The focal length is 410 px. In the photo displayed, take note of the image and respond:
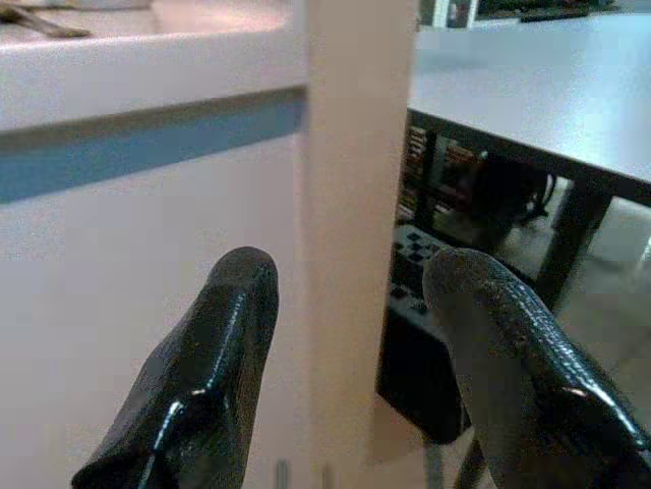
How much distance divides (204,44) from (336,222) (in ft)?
0.60

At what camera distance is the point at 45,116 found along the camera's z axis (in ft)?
0.67

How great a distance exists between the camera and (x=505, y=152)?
1.127 feet

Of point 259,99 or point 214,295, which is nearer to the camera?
point 214,295

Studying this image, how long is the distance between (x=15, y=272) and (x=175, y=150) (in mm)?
120

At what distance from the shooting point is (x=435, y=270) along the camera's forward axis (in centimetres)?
9.8

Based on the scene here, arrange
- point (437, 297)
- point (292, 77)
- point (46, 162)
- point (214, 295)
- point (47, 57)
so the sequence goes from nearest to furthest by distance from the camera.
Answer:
point (214, 295) → point (437, 297) → point (47, 57) → point (46, 162) → point (292, 77)

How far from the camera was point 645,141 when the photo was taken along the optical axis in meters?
0.33

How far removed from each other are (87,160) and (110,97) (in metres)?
0.04

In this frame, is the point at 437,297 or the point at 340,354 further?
the point at 340,354

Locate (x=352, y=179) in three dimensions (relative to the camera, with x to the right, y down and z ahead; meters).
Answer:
(0.023, -0.053, 0.351)

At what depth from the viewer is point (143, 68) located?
0.722 feet

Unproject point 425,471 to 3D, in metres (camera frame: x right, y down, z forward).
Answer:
(0.210, 0.478, 0.853)

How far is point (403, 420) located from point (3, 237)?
903 millimetres

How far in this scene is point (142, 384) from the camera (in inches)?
2.46

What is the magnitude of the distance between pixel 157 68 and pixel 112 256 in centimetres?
12.7

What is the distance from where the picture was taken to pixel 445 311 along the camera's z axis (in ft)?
0.31

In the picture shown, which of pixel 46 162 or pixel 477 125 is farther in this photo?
pixel 477 125

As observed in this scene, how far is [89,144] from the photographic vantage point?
235mm

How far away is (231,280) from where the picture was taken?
8.3cm

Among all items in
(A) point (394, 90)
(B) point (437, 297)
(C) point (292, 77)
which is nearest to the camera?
(B) point (437, 297)

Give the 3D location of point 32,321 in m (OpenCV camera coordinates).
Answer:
(-0.189, 0.051, 0.264)

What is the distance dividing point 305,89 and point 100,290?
7.81 inches
